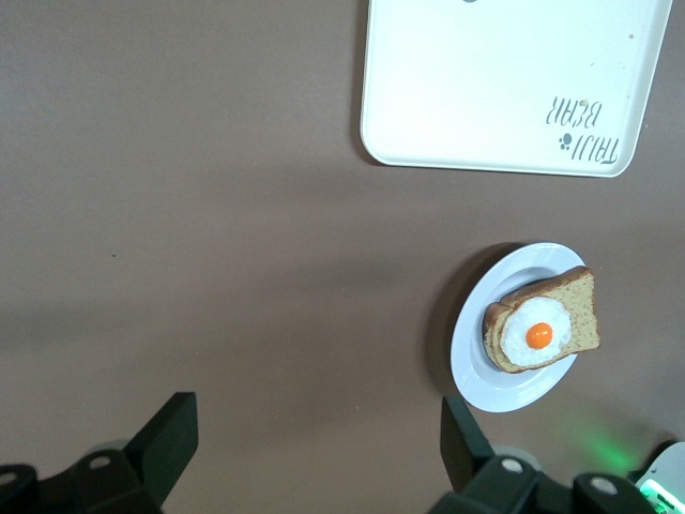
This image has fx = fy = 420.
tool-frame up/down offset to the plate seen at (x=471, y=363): down: 8.7 cm
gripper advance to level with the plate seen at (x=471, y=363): 32.1 cm
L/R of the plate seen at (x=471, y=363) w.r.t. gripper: right
